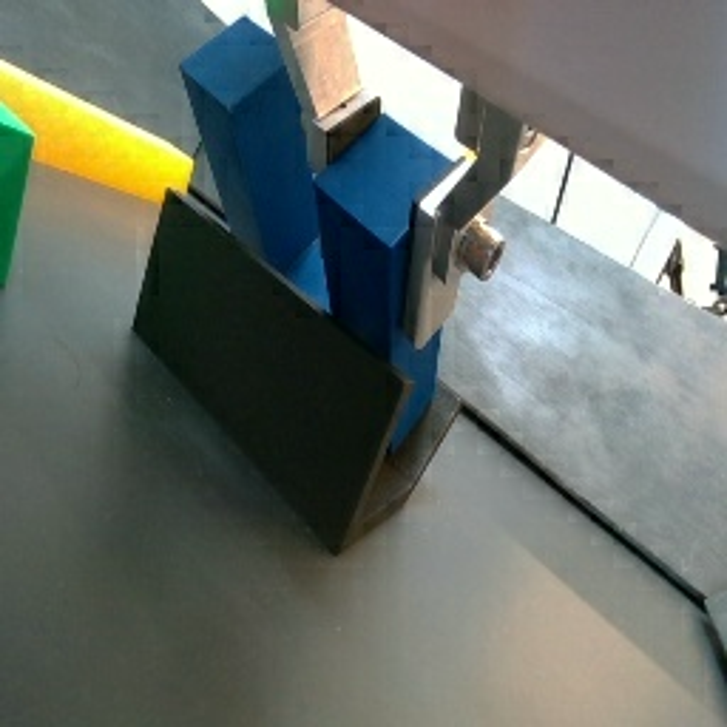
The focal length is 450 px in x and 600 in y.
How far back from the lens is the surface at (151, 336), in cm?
around 18.5 cm
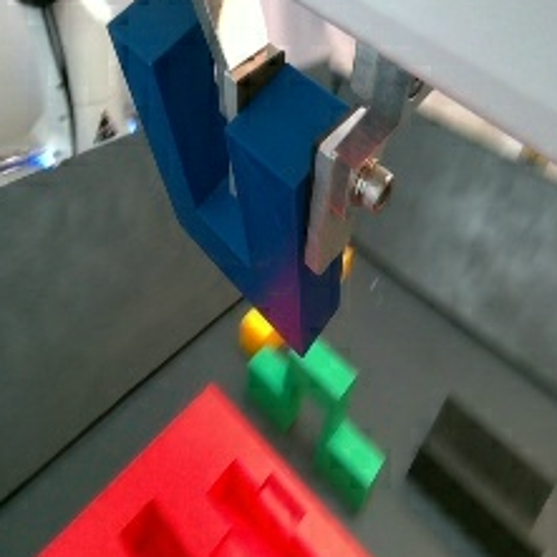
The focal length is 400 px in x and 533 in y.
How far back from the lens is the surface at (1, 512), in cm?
around 35.5 cm
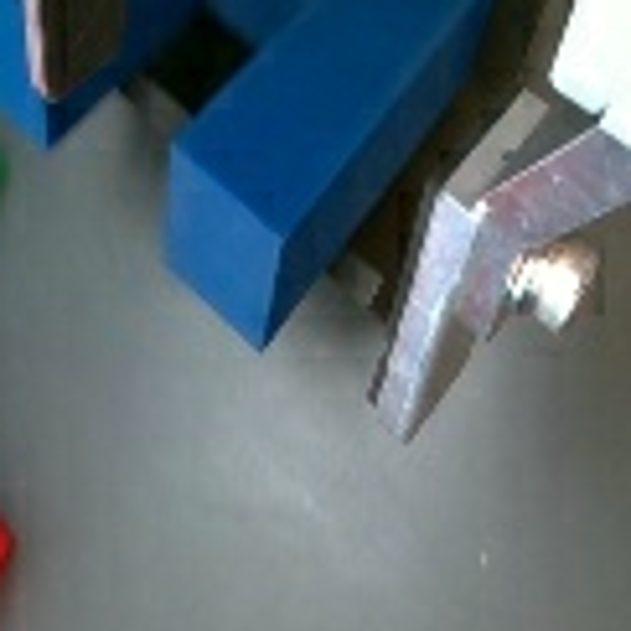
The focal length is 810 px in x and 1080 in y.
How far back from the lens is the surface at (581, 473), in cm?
around 24.2 cm
